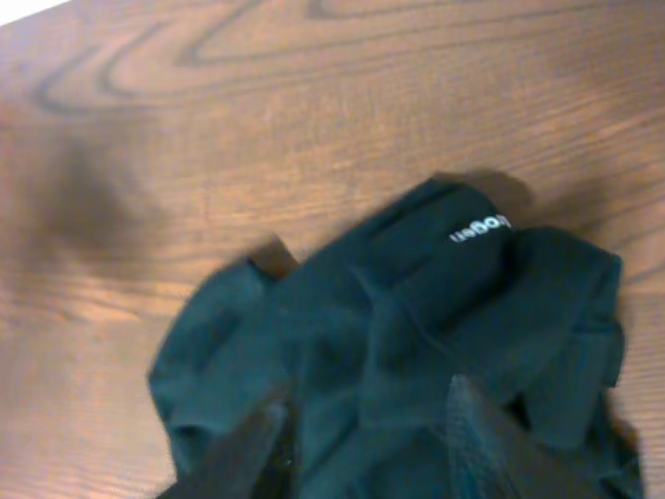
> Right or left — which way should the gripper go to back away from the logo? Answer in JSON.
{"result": "left"}
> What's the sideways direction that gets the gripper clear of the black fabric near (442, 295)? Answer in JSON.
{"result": "left"}
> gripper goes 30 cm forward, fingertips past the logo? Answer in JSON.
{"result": true}
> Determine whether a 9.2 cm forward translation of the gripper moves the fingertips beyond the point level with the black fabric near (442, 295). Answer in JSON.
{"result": false}
